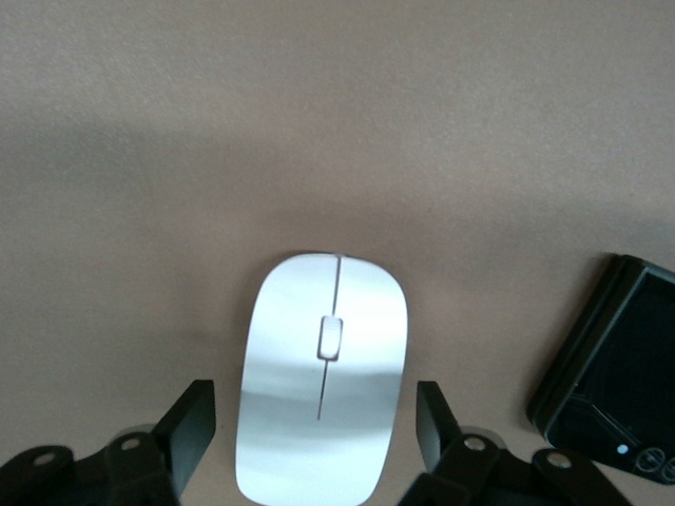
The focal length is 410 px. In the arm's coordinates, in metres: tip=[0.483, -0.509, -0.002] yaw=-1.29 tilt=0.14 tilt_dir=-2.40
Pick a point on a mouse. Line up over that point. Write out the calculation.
Mouse: at (324, 361)
Where the gripper would land: (315, 412)
Error right in the image: about 0.004 m
Error up in the image: about 0.033 m
Image right, in the arm's axes = (cos(yaw), sin(yaw)) = (cos(-1.29), sin(-1.29)) = (0.277, -0.961)
Image up, in the arm's axes = (-sin(yaw), cos(yaw)) = (0.961, 0.277)
Move = error right * image right + error up * image up = 0.004 * (0.277, -0.961) + 0.033 * (0.961, 0.277) = (0.033, 0.005) m
Target = tip + move = (0.483, -0.509) + (0.033, 0.005) = (0.516, -0.504) m
Length of the move = sqrt(0.033^2 + 0.005^2) = 0.033 m
Lined up before moving (within 0.02 m)? 0.033 >= 0.02, so no
